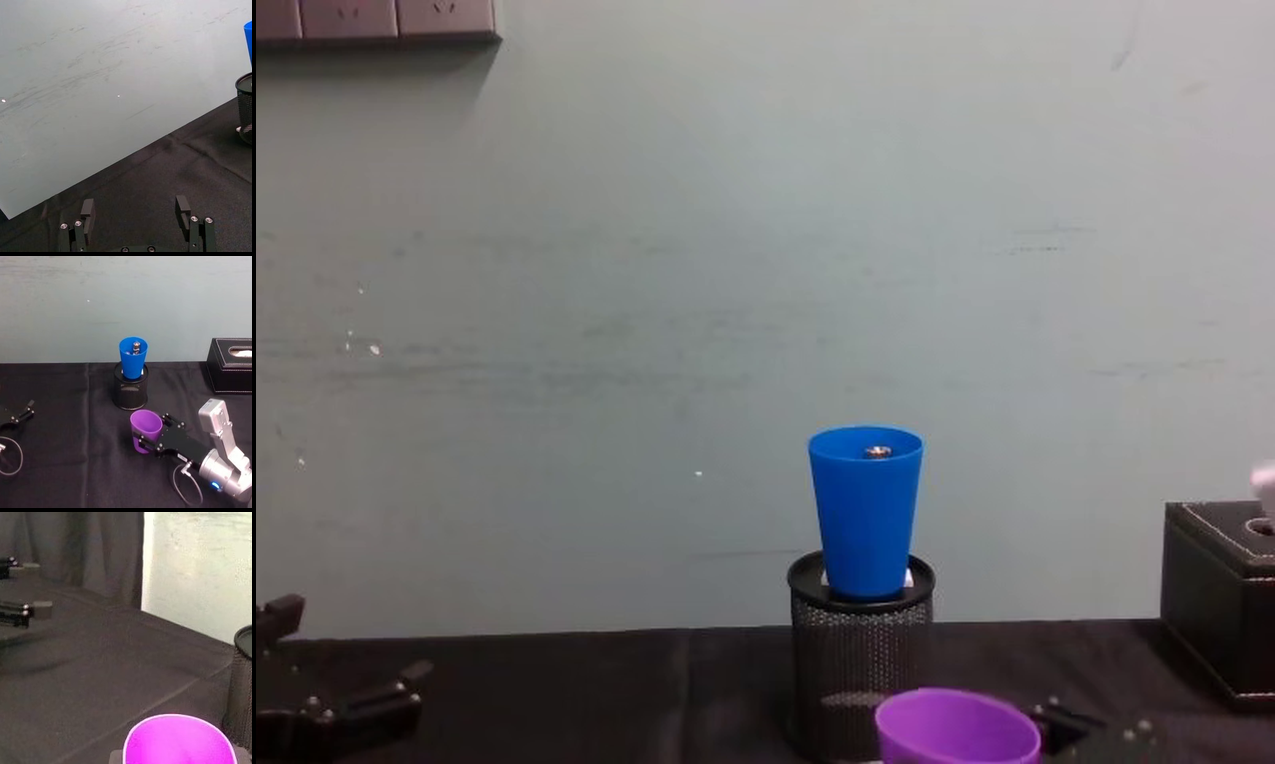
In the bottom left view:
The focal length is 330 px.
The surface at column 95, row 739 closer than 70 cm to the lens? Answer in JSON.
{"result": true}
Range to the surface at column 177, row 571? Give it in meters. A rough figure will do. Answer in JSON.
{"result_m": 0.94}
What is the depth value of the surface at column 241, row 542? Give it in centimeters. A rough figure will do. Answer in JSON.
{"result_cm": 76}
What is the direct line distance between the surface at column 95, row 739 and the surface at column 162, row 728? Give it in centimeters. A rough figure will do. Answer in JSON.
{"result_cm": 16}
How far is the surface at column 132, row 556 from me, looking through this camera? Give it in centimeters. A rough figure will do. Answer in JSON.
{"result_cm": 95}
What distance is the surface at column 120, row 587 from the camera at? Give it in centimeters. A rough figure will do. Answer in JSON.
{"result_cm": 98}
